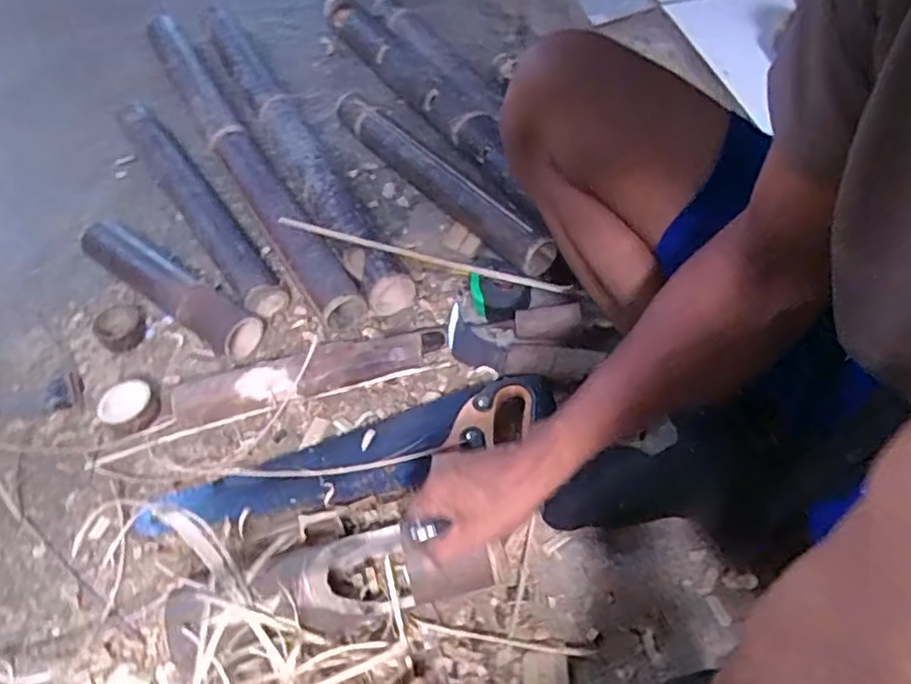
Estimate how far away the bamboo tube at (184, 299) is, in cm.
83.5
